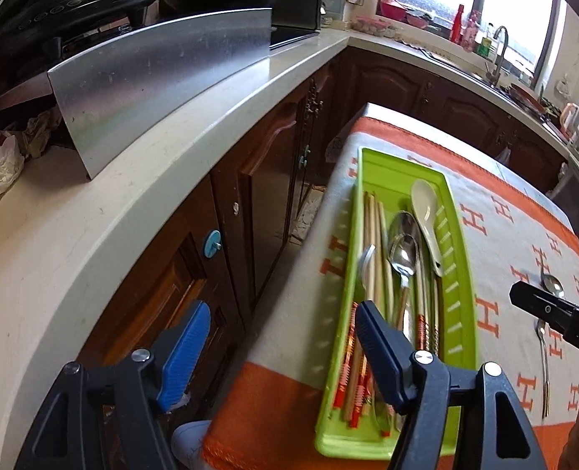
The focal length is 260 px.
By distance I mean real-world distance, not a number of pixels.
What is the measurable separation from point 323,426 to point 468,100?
1053 mm

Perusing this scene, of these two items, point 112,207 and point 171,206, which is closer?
point 112,207

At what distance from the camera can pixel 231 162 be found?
11.52 inches

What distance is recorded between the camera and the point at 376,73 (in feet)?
2.495

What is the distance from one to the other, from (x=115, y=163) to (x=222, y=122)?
9.5 centimetres

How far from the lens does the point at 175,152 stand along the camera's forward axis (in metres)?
0.163

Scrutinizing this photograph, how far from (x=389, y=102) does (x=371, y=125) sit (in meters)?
0.563

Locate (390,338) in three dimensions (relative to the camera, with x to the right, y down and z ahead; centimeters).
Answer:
(3.8, 3.8, 8.4)

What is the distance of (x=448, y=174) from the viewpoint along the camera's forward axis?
1.171 feet

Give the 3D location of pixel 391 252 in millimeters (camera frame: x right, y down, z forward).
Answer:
(97, 16, 229)

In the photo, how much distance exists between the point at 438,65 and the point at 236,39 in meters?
0.790

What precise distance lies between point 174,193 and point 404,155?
0.347 m

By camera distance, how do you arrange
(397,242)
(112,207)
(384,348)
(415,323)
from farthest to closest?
(397,242) > (415,323) > (112,207) > (384,348)

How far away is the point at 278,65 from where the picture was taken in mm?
314

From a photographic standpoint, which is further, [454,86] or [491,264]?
[454,86]

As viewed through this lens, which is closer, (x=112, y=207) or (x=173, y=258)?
(x=112, y=207)

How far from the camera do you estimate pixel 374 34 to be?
2.788 ft

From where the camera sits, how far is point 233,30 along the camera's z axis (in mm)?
228

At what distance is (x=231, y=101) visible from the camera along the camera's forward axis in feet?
0.720

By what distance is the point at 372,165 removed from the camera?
0.293 metres

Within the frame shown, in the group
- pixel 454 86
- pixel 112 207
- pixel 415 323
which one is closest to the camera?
pixel 112 207

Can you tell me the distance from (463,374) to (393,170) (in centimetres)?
26.8

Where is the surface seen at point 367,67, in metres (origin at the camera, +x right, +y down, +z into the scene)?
(0.287, -0.607, 0.757)
